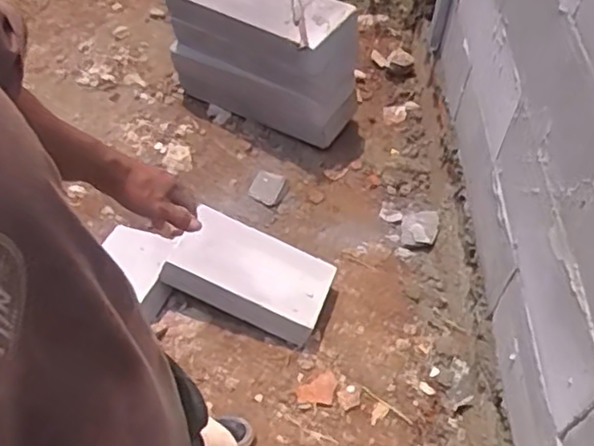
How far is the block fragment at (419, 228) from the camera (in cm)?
176.5
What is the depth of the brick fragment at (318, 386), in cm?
144.3
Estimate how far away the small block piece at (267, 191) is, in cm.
186.3
